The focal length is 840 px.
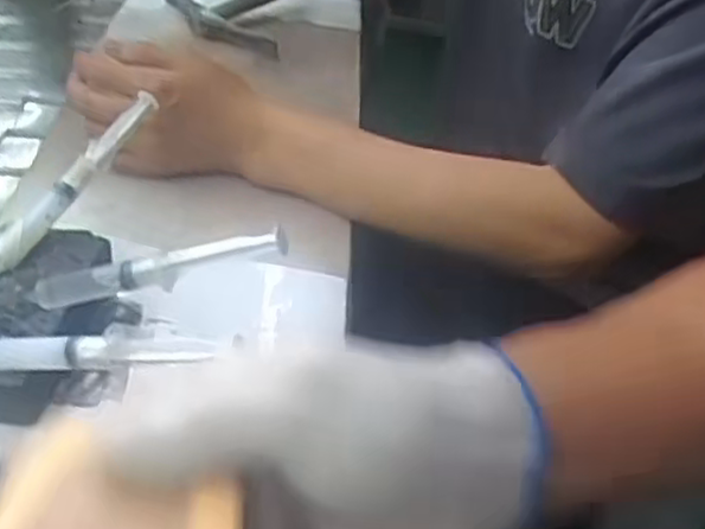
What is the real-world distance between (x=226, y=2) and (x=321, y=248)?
1.270ft

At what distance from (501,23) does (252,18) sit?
0.856ft

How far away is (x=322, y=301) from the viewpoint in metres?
0.572

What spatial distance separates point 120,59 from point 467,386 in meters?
0.428

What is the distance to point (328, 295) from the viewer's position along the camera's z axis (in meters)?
0.575

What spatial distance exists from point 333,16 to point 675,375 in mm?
674

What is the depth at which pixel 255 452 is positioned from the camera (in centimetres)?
25.6

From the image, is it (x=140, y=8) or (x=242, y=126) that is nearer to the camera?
(x=242, y=126)

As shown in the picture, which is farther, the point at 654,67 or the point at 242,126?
the point at 242,126

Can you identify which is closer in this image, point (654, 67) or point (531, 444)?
point (531, 444)

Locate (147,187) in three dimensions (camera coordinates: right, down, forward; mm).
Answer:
(-154, -58, 627)

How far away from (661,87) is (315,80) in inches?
14.18

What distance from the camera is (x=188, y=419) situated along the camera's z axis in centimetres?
25.0

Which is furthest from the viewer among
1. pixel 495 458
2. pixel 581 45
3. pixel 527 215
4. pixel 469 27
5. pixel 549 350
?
pixel 469 27

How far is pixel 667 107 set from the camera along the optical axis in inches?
21.42

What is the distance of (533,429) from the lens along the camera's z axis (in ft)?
0.966

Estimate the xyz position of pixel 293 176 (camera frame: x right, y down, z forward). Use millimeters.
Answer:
(-44, -65, 618)

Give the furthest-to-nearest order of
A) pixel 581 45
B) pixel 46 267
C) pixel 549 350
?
pixel 581 45 → pixel 46 267 → pixel 549 350

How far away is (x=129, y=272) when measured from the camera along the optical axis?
1.477ft

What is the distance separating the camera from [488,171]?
23.56 inches

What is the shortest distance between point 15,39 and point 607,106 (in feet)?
2.204

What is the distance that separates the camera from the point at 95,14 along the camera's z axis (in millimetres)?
997

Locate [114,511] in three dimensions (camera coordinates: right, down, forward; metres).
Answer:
(-0.070, 0.073, 0.244)
